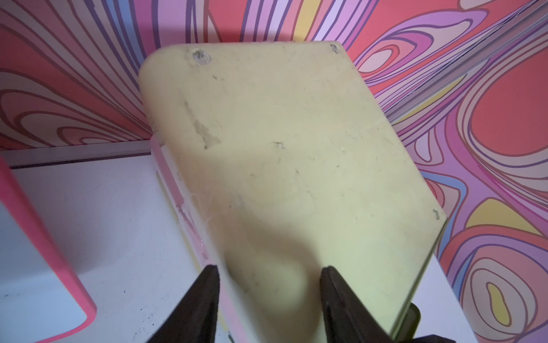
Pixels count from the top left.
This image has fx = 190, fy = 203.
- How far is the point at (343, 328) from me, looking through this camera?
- The point at (343, 328) sits about 72 millimetres away.
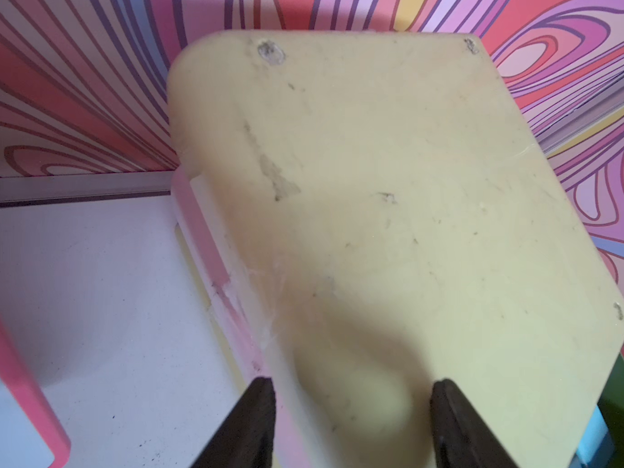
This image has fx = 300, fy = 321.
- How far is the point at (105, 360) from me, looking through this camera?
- The point at (105, 360) sits about 263 millimetres away.
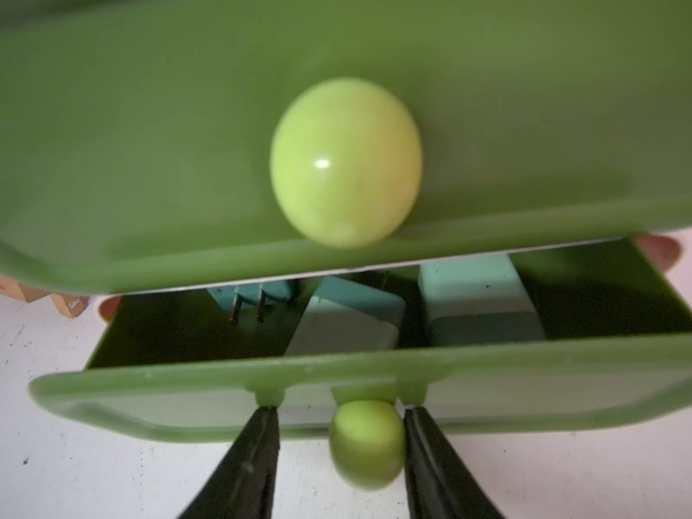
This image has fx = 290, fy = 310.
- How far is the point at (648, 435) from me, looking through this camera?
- The point at (648, 435) sits about 168 millimetres away.
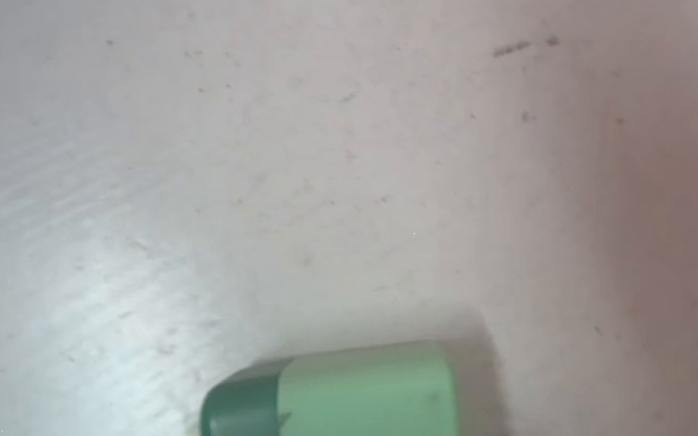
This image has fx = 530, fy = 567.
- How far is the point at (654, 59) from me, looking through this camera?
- The point at (654, 59) sits about 122 millimetres away.
